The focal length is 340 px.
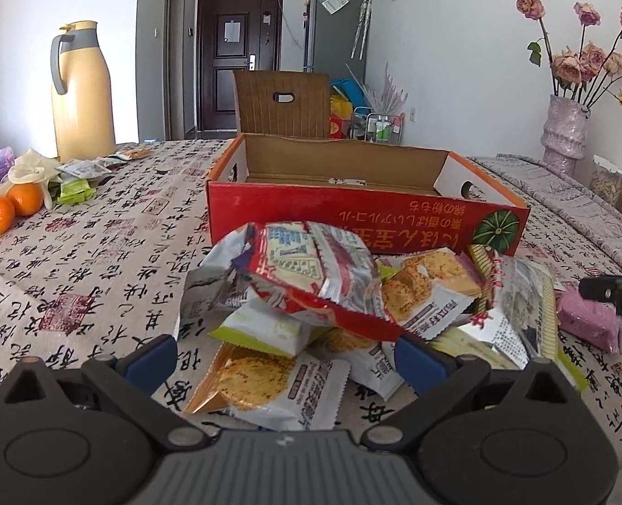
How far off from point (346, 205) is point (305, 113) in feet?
3.656

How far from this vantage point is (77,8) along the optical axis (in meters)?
1.779

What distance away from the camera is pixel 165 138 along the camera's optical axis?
3.298 m

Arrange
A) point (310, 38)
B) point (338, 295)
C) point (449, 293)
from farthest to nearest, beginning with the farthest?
point (310, 38)
point (449, 293)
point (338, 295)

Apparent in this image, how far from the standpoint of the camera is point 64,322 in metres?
0.209

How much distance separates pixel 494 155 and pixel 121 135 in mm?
2735

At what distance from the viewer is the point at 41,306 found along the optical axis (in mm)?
218

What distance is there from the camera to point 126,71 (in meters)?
2.200

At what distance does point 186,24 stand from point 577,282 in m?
4.624

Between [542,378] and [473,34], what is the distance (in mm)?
1657

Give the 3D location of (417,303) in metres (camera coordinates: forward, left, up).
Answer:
(0.218, -0.071, -0.033)

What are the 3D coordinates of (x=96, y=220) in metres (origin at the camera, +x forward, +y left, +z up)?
(0.361, 0.263, 0.040)

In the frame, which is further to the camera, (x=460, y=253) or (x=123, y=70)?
(x=123, y=70)

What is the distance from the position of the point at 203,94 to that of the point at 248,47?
0.933 meters

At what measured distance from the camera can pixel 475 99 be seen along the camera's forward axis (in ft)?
4.239

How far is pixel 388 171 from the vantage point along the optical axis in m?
0.518

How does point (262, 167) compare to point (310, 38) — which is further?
point (310, 38)

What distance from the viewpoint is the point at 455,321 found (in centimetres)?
19.2

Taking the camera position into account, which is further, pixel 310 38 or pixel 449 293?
pixel 310 38

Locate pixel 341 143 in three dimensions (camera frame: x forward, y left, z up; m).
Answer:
(0.493, -0.046, 0.164)

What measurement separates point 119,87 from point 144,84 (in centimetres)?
28.4

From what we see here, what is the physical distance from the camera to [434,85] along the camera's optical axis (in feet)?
5.435

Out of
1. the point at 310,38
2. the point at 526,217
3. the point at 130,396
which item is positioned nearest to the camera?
the point at 130,396
